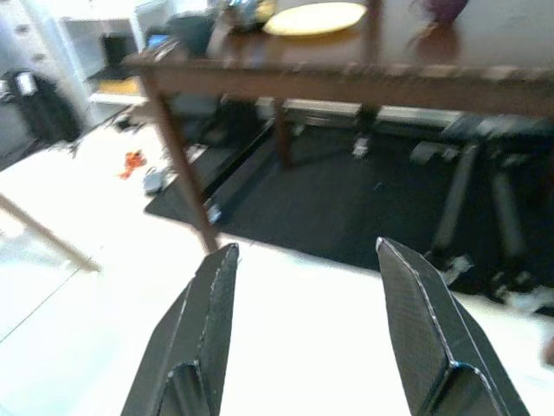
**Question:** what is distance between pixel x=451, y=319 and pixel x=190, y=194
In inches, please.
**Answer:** Approx. 35.7 in

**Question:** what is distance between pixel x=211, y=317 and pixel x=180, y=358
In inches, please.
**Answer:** Approx. 0.5 in

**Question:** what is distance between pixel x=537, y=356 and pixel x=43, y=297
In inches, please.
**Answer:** Approx. 53.1 in

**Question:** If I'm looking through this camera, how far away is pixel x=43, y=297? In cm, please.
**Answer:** Approx. 108.1 cm

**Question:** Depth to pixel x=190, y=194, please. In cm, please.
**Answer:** Approx. 93.7 cm

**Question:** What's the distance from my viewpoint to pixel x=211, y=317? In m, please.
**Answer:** Approx. 0.080 m

